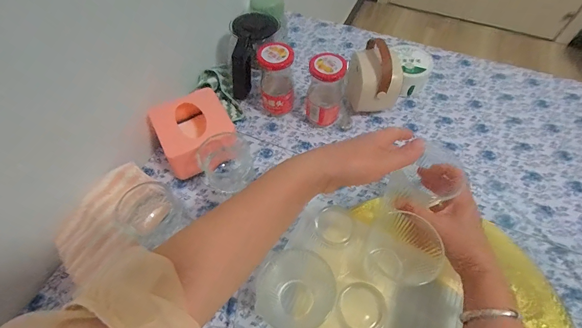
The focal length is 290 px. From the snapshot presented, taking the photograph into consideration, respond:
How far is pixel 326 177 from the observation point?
10.24 inches

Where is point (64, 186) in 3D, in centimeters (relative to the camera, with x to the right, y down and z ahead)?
(-31.2, 3.1, 40.0)

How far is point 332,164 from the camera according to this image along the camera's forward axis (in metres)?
0.258

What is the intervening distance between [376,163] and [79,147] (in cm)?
38.5

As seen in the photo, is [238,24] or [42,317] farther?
[238,24]

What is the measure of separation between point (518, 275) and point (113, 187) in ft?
1.850

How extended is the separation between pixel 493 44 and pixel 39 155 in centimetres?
217.6

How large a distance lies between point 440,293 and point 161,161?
453 millimetres

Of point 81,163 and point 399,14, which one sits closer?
point 81,163

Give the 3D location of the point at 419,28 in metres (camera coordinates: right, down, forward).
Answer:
(0.765, -0.801, 1.718)

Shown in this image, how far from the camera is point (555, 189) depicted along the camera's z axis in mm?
471

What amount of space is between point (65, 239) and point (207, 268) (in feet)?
0.959

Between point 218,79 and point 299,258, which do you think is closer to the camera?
point 299,258

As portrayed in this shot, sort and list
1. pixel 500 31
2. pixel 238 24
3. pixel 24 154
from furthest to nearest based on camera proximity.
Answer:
pixel 500 31 > pixel 238 24 > pixel 24 154

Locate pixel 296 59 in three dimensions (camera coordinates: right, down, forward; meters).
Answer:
(0.013, -0.233, 0.646)

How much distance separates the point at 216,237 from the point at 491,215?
424 mm

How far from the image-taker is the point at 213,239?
233 mm

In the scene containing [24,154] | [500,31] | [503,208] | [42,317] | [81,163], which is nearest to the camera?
[42,317]

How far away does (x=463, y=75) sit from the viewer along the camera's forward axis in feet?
2.029

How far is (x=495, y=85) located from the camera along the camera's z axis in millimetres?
601

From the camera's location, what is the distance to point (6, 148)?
0.986 feet

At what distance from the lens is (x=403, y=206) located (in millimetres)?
340

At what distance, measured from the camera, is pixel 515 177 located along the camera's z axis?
19.01 inches
